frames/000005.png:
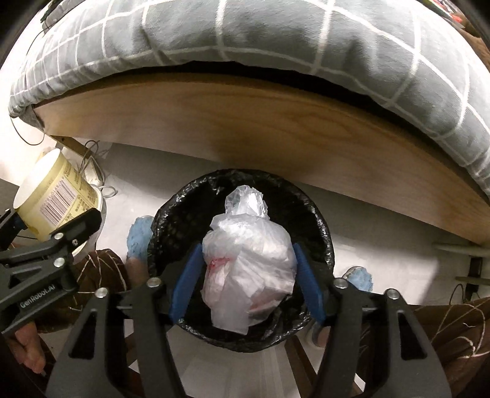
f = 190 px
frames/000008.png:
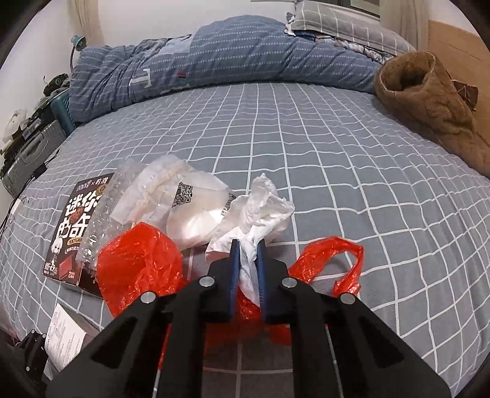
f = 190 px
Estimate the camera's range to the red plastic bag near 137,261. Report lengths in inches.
4.2 inches
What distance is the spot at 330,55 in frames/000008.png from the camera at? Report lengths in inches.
19.2 inches
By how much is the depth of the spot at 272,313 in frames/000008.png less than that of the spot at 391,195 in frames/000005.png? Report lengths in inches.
5.4 inches
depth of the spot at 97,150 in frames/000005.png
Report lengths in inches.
22.1 inches
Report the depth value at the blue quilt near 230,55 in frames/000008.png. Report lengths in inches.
20.4 inches
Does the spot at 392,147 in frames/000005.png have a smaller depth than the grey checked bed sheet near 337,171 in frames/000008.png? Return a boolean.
true
